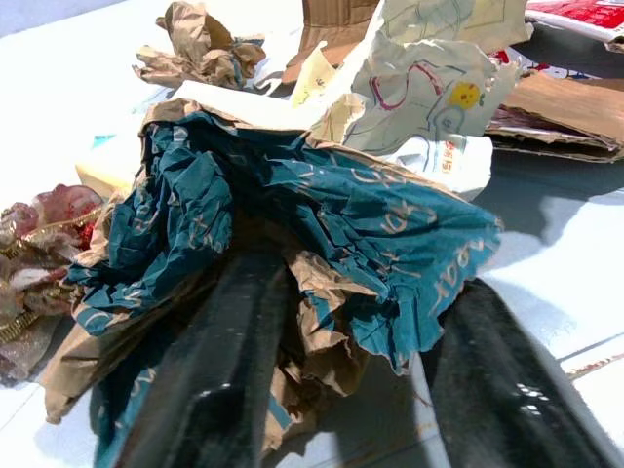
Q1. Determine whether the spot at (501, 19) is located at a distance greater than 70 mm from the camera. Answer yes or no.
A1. Yes

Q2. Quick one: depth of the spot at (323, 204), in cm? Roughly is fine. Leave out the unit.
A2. 9

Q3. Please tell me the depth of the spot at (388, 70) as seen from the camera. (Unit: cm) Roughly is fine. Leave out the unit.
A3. 11

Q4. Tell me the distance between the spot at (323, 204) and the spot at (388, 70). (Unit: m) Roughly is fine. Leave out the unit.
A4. 0.05

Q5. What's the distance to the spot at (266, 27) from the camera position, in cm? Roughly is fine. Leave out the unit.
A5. 37

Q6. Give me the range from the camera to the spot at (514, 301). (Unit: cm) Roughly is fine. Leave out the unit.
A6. 13

